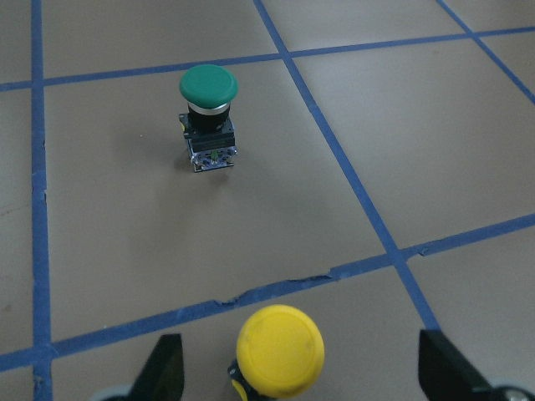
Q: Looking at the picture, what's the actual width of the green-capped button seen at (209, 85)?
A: Around 3.8 cm, I'd say.
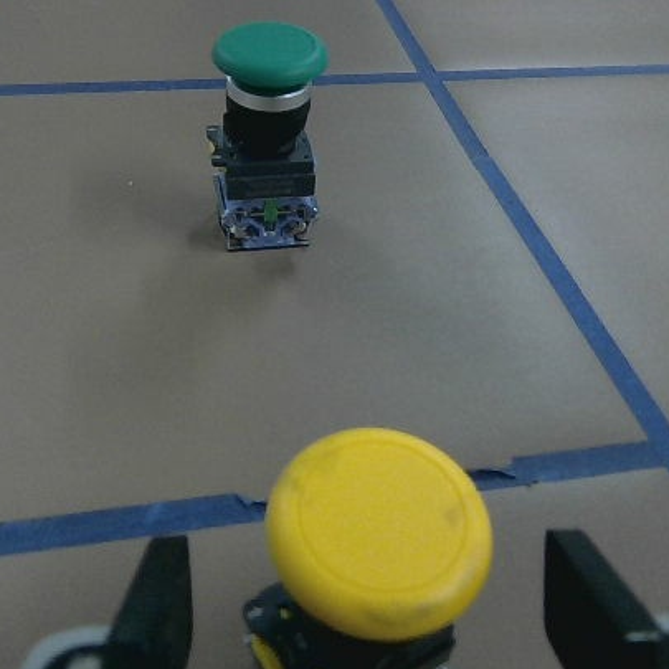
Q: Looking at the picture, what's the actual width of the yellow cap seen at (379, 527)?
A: Around 3.8 cm, I'd say.
